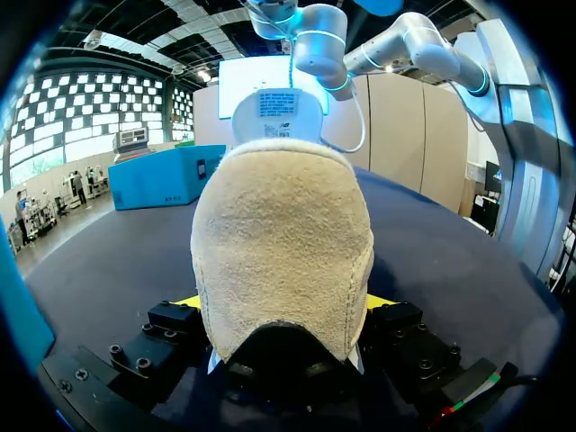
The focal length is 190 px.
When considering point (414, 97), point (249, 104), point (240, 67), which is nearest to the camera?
point (249, 104)

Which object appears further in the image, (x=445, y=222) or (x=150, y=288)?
(x=445, y=222)

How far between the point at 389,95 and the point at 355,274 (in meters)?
2.532

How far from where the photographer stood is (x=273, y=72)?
1.401 m

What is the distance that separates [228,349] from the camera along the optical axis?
5.6 centimetres

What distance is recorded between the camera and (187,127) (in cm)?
504.8

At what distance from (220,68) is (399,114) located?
6.744ft

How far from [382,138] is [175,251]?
2.361 m

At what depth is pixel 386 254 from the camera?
20.6 centimetres

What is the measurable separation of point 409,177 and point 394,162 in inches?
11.81

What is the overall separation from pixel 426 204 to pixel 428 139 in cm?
230.1

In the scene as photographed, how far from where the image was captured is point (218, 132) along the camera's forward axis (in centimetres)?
219.9

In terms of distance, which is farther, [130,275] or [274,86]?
[274,86]

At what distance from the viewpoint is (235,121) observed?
0.139 meters

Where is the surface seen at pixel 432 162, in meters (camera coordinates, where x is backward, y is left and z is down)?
(-1.898, -1.941, -0.772)

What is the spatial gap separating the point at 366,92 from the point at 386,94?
26.3 centimetres

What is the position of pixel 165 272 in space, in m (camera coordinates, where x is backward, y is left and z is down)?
(-0.181, 0.139, 0.059)

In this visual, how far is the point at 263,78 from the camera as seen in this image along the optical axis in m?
1.422

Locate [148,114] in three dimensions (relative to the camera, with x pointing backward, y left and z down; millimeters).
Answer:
(-4047, 4301, -3283)

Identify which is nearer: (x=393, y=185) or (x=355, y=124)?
(x=393, y=185)

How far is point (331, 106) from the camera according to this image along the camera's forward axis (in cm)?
184.9

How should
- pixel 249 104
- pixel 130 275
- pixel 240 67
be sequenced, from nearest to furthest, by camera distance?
1. pixel 249 104
2. pixel 130 275
3. pixel 240 67

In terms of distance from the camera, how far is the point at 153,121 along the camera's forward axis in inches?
168.09
